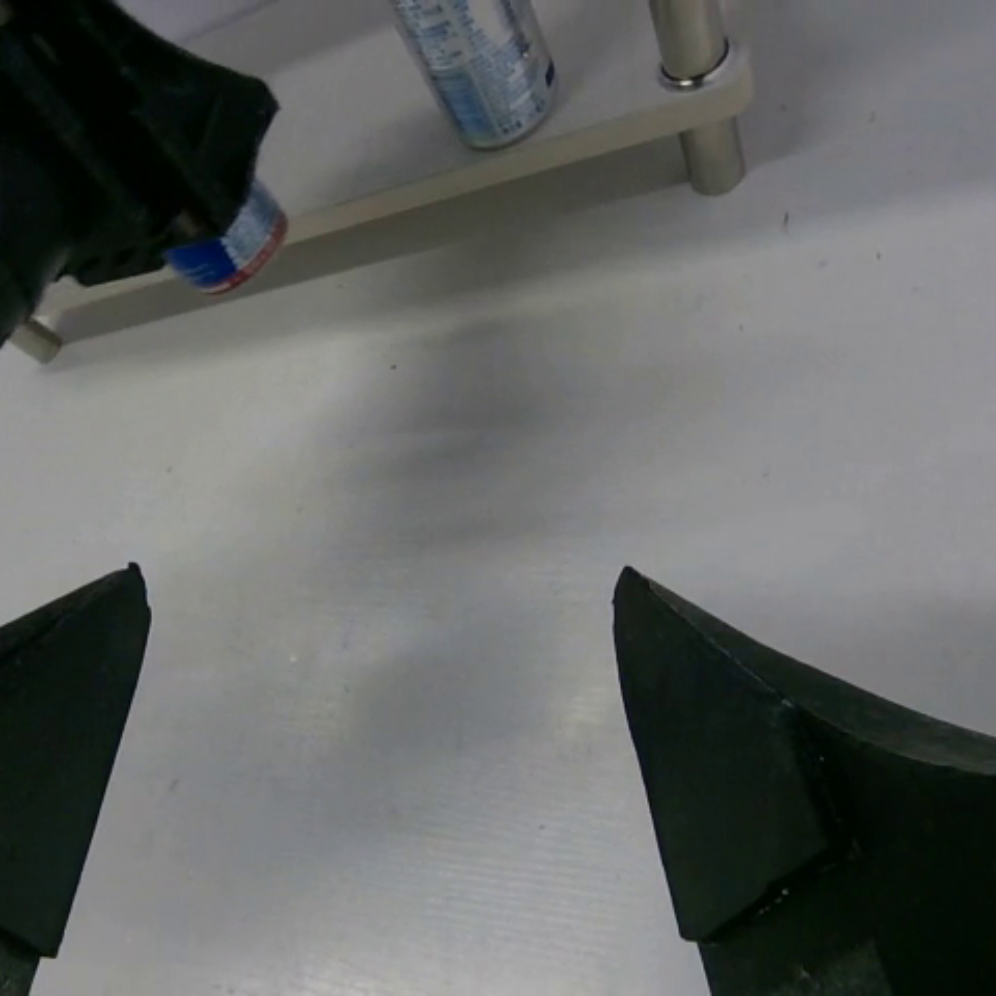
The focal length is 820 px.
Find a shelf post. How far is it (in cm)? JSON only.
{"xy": [708, 156], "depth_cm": 36.1}
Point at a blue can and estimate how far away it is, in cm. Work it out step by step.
Location: (482, 52)
Edges: (430, 80), (543, 37)
Size in the image = √((543 - 430)² + (80 - 37)²) = 121 px
Physical size ≈ 4.9 cm
Distance from the camera = focal length × physical size / size in the image = 820 × 4.9 / 121 = 33.2 cm
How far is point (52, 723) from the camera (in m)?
0.11
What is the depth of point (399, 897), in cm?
31.3
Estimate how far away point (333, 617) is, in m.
0.38
